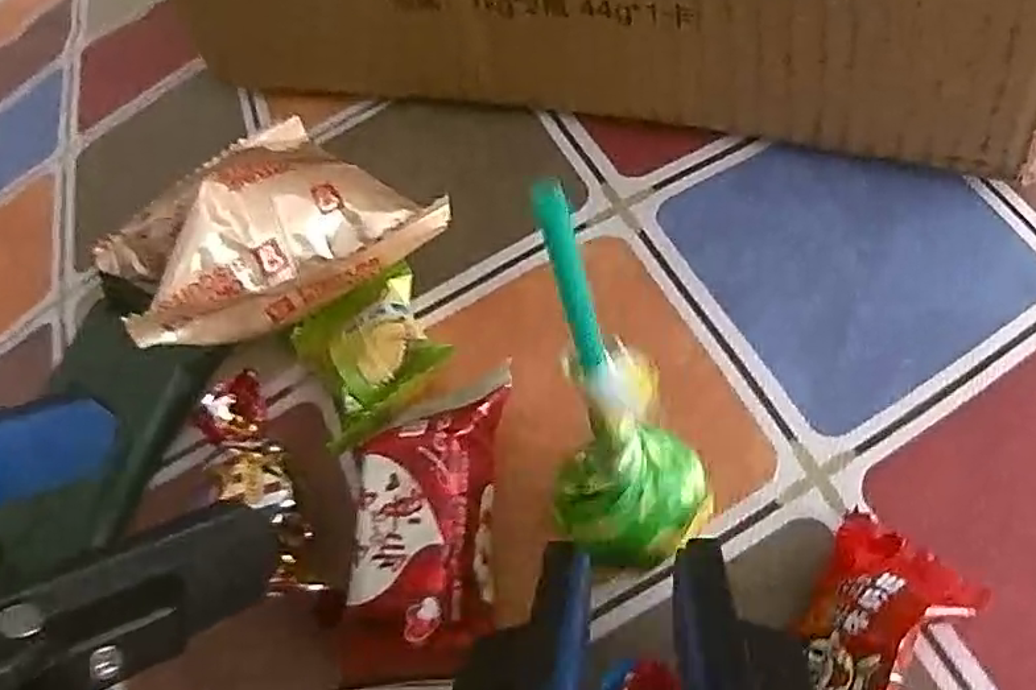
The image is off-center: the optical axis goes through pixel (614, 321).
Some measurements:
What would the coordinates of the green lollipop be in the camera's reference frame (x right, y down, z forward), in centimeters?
(0.1, 2.2, 12.2)
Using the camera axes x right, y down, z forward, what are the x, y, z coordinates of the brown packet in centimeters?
(-7.1, -2.3, 14.9)
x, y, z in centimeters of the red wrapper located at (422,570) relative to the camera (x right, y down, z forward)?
(-3.3, 3.6, 12.4)
